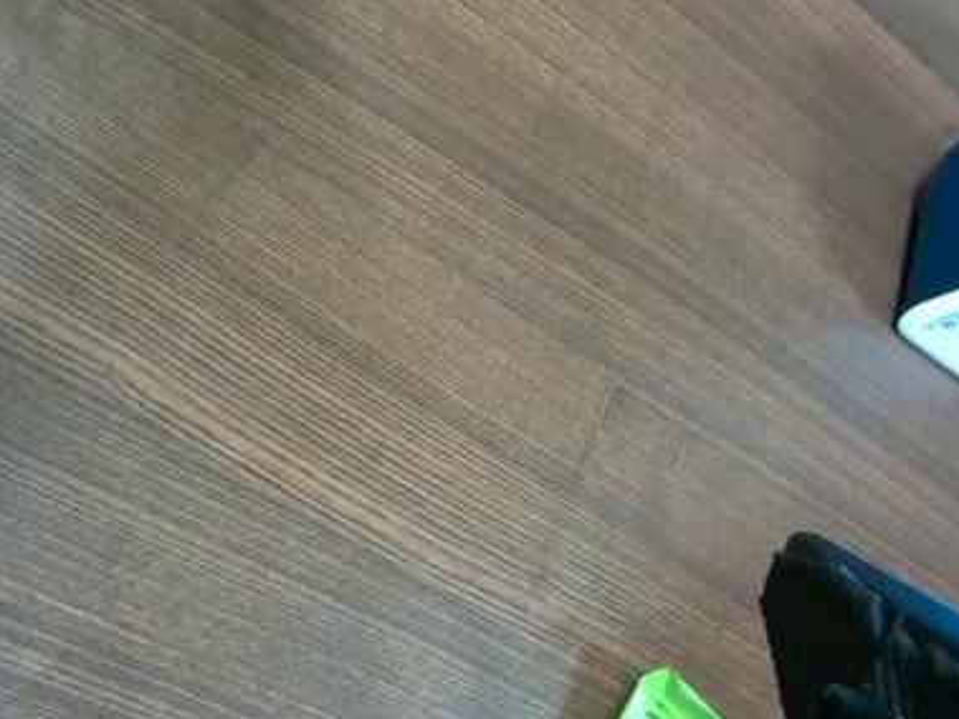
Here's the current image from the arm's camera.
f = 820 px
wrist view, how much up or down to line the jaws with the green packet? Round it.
Down: 0.17 m.
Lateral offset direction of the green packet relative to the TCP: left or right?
Right.
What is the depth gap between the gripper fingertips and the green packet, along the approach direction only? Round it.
About 0.11 m.
